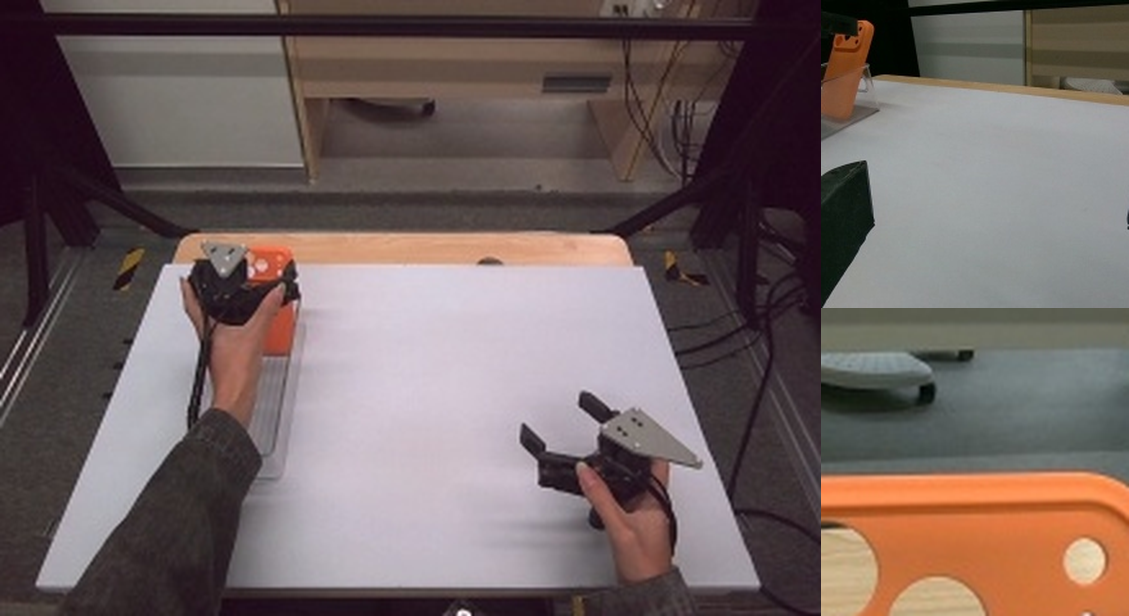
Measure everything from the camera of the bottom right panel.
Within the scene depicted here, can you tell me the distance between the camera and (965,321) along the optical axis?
133.6 centimetres

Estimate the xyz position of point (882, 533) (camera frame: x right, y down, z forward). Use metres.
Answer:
(-0.015, 0.012, 0.103)

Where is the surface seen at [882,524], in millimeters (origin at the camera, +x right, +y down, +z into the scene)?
(-15, 10, 103)

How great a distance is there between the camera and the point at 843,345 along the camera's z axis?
130.0 centimetres

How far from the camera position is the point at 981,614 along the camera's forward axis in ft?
0.896

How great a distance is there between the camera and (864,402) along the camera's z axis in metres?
1.882

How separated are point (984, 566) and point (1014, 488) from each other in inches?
0.54

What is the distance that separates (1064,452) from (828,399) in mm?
692

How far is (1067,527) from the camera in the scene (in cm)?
11.1

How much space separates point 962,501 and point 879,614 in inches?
0.90

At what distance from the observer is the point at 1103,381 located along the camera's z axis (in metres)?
2.122

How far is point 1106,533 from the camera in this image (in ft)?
0.369

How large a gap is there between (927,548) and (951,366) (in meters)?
2.061

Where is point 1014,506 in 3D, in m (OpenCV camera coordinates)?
(0.006, 0.008, 0.109)

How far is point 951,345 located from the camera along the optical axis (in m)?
1.356

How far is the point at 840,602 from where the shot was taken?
27.2 centimetres
